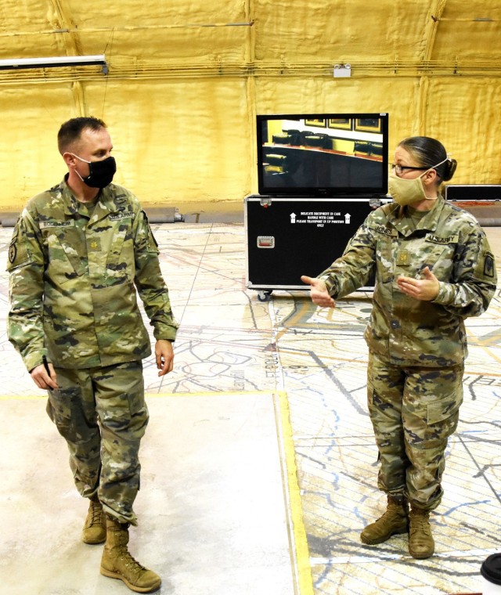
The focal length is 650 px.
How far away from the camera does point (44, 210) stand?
107 inches

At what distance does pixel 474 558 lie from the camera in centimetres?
292

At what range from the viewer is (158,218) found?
1238 cm

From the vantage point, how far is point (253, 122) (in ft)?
42.5

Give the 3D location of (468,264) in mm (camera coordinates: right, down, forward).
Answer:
(927, -141, 2766)

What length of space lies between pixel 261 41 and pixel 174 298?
7.13 meters

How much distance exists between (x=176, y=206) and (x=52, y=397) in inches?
432

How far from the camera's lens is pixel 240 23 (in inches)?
476

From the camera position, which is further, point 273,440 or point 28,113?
point 28,113

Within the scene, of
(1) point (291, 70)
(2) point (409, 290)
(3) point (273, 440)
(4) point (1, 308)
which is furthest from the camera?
(1) point (291, 70)

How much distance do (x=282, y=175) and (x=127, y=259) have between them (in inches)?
168

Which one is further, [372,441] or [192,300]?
[192,300]

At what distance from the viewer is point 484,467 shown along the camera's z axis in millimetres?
3676

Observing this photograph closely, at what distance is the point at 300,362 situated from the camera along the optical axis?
538 cm

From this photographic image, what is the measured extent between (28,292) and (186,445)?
1655 millimetres

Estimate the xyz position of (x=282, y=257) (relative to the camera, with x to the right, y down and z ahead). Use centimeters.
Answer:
(34, -43, 700)

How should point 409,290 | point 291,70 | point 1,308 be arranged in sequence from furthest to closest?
point 291,70
point 1,308
point 409,290

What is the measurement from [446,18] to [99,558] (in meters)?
11.9

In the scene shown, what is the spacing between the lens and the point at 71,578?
2.81 meters

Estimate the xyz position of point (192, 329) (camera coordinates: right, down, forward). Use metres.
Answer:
(-0.57, 0.32, 6.31)

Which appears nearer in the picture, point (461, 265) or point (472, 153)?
point (461, 265)

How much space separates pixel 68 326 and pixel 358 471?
188cm

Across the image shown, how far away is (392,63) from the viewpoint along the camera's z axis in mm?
12625
